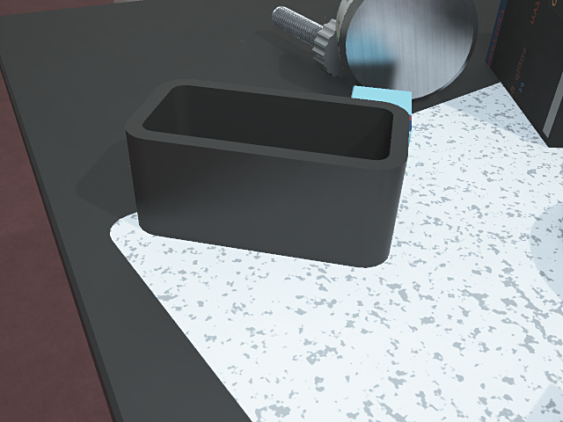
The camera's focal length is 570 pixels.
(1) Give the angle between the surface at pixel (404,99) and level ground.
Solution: around 0 degrees
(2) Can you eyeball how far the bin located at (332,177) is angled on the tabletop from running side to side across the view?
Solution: around 11 degrees
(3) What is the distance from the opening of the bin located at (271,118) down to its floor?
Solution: around 4.3 cm
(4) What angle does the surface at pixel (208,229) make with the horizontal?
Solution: around 90 degrees
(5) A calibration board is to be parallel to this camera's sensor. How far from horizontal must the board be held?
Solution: around 54 degrees
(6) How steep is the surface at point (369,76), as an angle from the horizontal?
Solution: around 90 degrees
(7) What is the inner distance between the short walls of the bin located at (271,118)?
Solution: around 10.3 cm
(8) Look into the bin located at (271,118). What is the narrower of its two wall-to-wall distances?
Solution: around 4.7 cm
